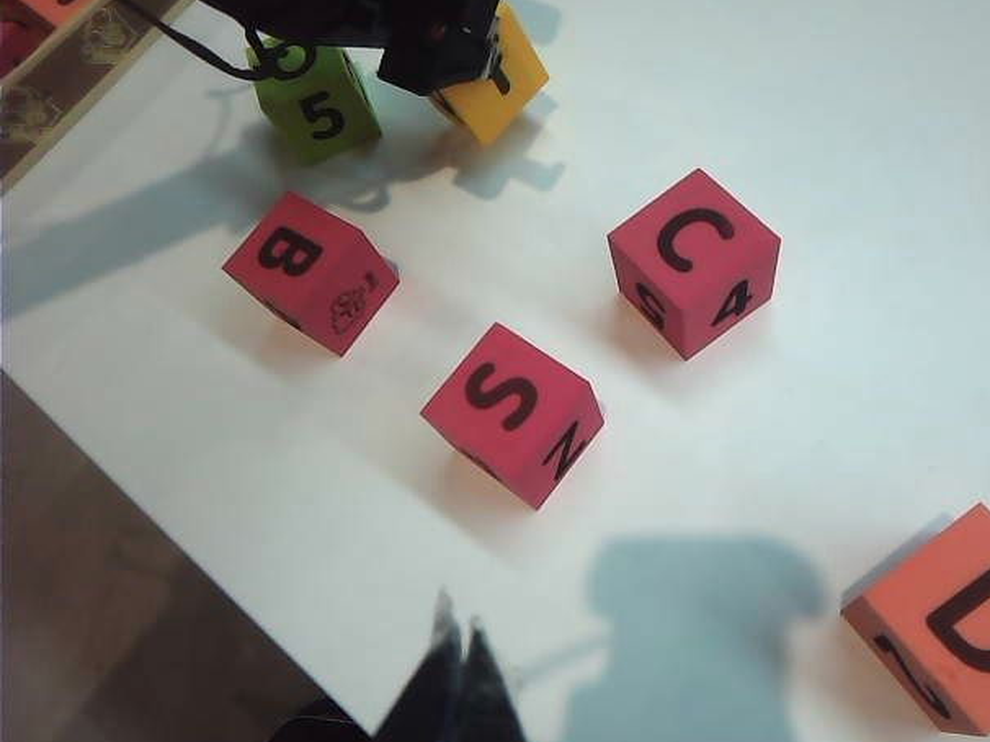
Input: Find the distance between the block seen at <953, 618> and the camera. (Unit: inches)
Output: About 9.2 inches.
Input: The block seen at <953, 618> on the left side of the tool?
Output: No.
